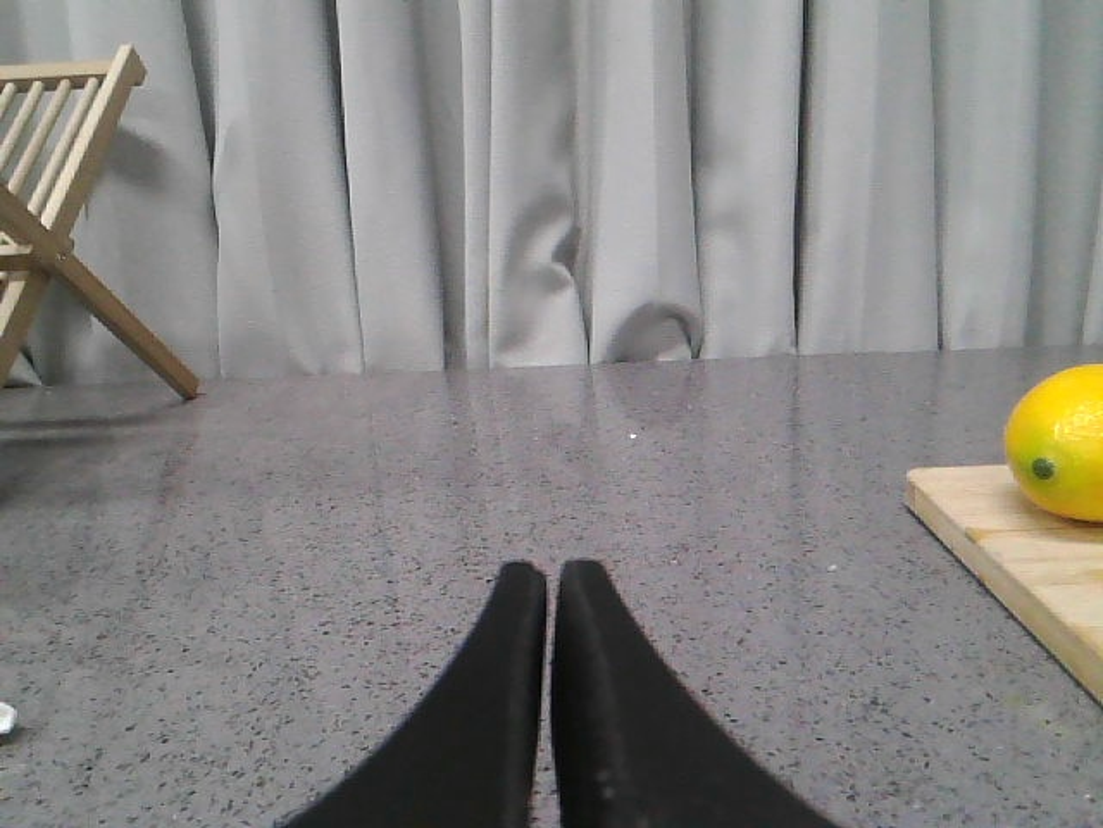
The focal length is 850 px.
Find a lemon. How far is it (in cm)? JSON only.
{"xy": [1060, 442], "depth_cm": 32.9}
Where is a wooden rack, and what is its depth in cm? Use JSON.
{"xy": [61, 192], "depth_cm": 55.3}
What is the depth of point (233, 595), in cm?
36.0
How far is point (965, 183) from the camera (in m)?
0.70
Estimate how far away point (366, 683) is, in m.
0.29
